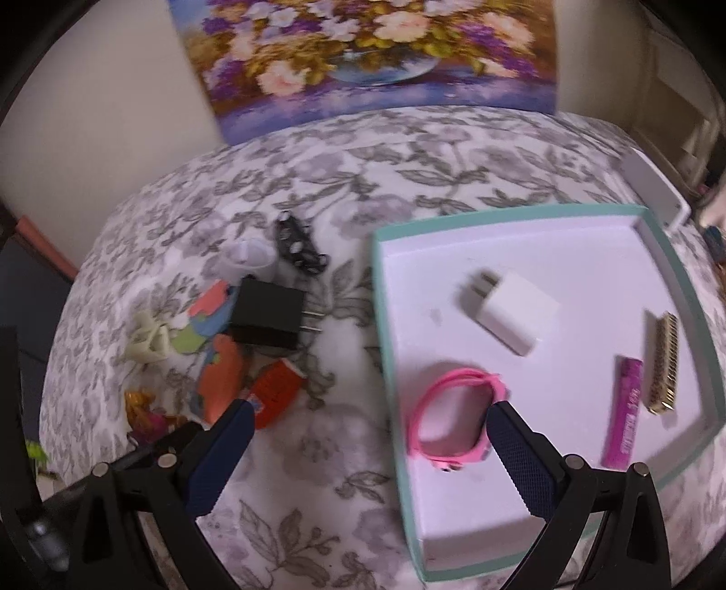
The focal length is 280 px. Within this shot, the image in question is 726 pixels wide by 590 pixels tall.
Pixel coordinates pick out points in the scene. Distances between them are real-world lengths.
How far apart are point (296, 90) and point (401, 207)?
1.036ft

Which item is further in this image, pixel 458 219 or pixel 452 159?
pixel 452 159

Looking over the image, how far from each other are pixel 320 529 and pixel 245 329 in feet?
0.48

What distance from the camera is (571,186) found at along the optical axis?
22.2 cm

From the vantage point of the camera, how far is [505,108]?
30.9 cm

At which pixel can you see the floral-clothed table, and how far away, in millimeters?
[317, 454], 169 millimeters

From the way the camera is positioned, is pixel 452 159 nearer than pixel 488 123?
Yes

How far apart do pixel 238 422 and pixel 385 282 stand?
0.15 metres

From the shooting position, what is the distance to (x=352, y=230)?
0.24m

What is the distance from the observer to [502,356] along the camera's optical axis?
0.17 m

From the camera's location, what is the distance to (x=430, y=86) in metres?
0.31

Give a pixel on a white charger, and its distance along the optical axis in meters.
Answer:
[510,317], 0.153 meters

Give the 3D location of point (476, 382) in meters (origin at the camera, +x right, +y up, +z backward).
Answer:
(0.064, -0.037, -0.154)

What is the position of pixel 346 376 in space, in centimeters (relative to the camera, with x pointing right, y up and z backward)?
(-1.5, -3.9, -18.9)

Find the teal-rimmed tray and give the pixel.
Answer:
(681, 290)

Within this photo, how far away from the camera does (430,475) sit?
148mm

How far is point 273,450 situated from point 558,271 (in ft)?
0.84

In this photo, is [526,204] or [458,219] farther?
[526,204]

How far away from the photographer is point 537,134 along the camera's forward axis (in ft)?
0.88

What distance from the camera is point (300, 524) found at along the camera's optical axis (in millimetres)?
148
